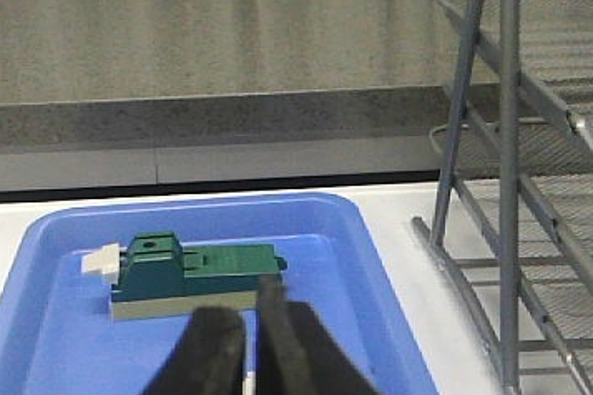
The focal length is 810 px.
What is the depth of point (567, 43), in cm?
59.2
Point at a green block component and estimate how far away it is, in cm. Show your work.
Location: (171, 276)
Opposite edges: (118, 275), (259, 275)
Apparent span = 259 - 118 = 141 px
Actual span ~ 9.6 cm
Distance from the camera = focal length * actual span / apparent span = 810 * 9.6 / 141 = 55.1 cm
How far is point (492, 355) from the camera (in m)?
0.49
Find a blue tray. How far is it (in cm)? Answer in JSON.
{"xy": [60, 370], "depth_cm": 51.6}
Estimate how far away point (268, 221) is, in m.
0.66
